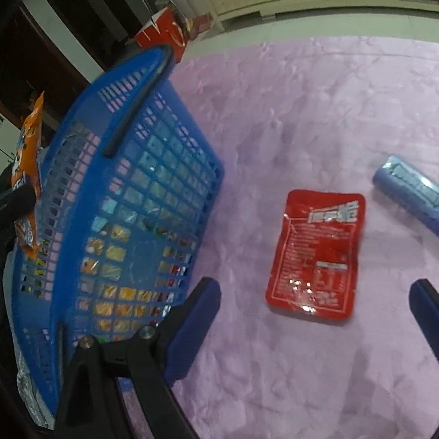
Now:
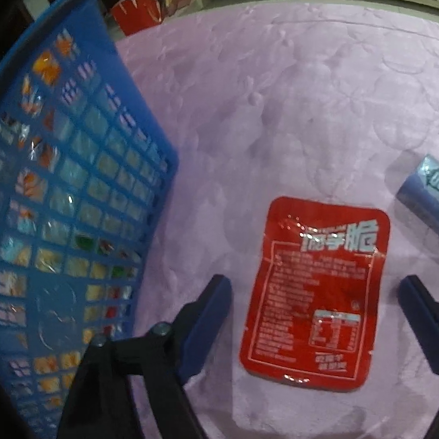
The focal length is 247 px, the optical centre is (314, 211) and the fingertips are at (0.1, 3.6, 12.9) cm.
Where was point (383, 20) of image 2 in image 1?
[373, 47]
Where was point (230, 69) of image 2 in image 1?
[256, 101]
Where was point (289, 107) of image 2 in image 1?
[300, 129]
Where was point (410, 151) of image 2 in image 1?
[386, 153]
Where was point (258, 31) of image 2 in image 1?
[275, 67]
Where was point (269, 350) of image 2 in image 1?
[286, 290]
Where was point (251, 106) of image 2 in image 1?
[273, 129]
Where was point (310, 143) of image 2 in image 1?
[315, 154]
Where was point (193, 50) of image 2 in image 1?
[225, 85]
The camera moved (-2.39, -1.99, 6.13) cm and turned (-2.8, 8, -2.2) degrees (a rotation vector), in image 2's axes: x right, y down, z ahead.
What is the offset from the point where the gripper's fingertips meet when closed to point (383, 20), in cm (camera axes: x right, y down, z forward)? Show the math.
Match in image 1: (373, 47)
Lens distortion: too large to triangulate
Depth by eye: about 18.6 cm
Right of the camera: about 6.9 cm
Down from the camera: about -19.3 cm
Offset = (right, down, depth) - fingertips = (6.9, -19.3, 18.6) - (0.1, 3.6, 12.9) = (6.8, -22.9, 5.7) cm
Between the fingers? no
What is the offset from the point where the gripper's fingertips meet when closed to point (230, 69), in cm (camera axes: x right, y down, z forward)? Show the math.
Match in image 1: (256, 101)
Lens distortion: too large to triangulate
Depth by eye: about 16.7 cm
Right of the camera: about -6.8 cm
Down from the camera: about -11.4 cm
Offset = (right, down, depth) - fingertips = (-6.8, -11.4, 16.7) - (0.1, 3.6, 12.9) = (-6.9, -15.0, 3.8) cm
Between the fingers? no
